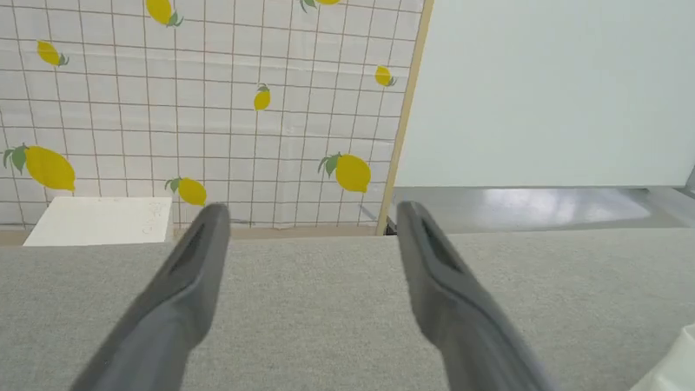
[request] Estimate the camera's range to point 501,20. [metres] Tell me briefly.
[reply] Point 501,20 is at a depth of 1.001 m.
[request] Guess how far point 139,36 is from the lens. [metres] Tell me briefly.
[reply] Looking through the camera, point 139,36 is about 0.652 m away.
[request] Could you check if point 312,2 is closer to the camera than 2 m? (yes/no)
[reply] Yes.
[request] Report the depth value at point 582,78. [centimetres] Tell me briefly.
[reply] The camera sees point 582,78 at a depth of 114.6 cm.
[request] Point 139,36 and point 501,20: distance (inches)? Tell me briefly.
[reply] The distance separating point 139,36 and point 501,20 is roughly 30.6 in.
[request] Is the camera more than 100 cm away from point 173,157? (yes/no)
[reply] No.
